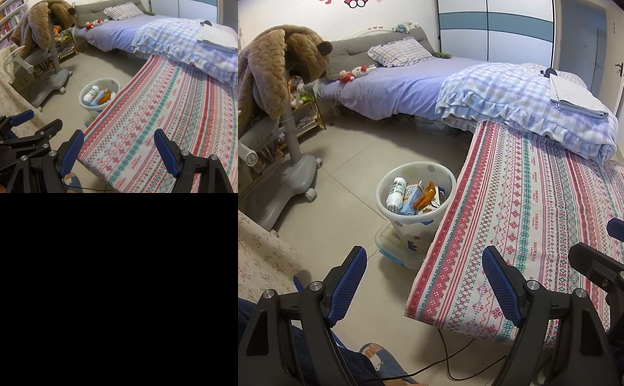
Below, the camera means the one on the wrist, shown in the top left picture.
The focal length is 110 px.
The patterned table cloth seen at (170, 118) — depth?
It's roughly 30.6 cm from the lens.
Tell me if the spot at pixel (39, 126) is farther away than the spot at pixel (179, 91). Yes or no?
Yes.
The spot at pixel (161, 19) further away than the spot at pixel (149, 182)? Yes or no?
Yes.
